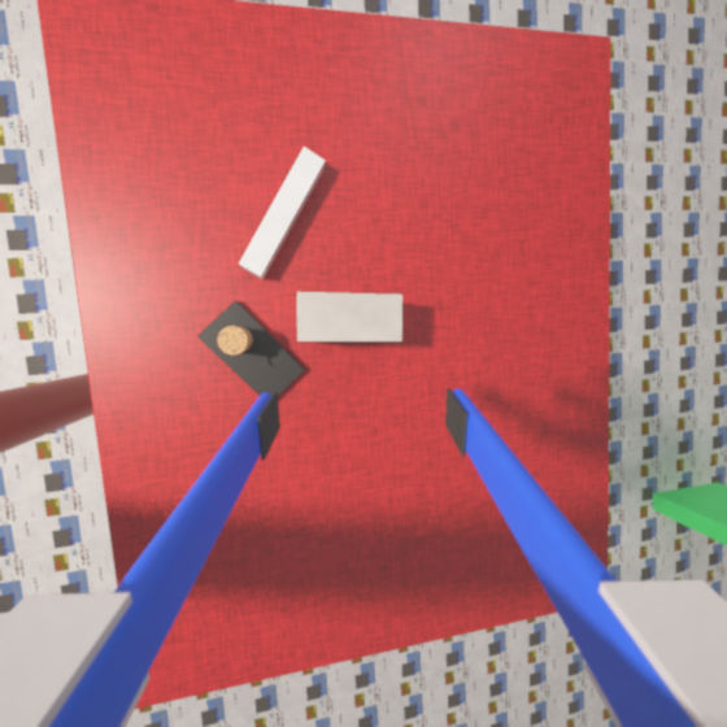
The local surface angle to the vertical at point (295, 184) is 90°.
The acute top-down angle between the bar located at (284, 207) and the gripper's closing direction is 60°.
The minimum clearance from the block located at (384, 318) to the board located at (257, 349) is 1.7 centimetres.
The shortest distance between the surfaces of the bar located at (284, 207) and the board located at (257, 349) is 3.3 centimetres.
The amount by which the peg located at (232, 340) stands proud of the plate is 4.1 centimetres.
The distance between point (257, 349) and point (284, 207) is 14.7 centimetres.
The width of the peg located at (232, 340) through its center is 2.7 centimetres.
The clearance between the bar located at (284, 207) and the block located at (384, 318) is 4.0 centimetres.
